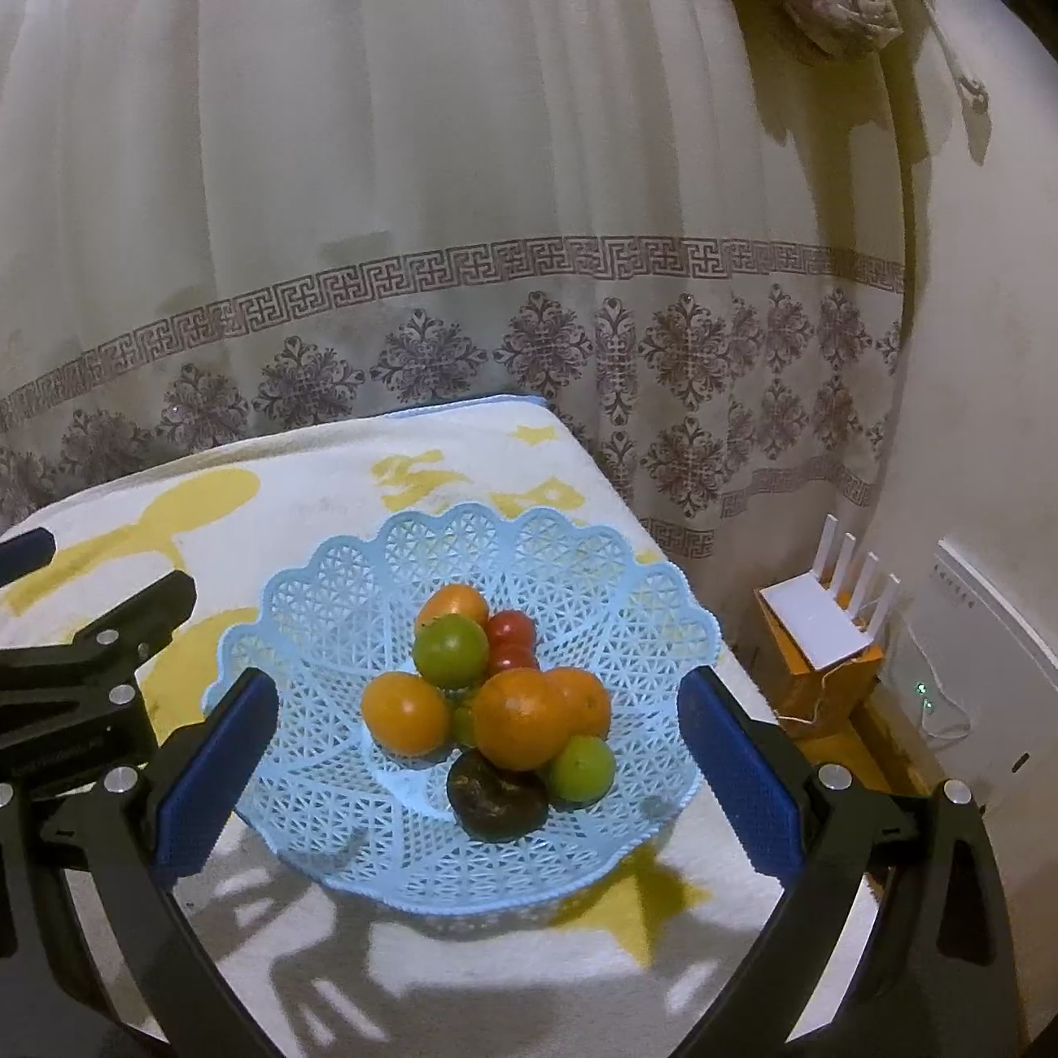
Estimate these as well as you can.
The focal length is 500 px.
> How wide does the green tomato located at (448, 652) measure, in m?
0.03 m.
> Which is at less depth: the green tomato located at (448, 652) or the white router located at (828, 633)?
The green tomato.
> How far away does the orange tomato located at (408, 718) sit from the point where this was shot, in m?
0.20 m.
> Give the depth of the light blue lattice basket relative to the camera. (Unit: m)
0.17 m.
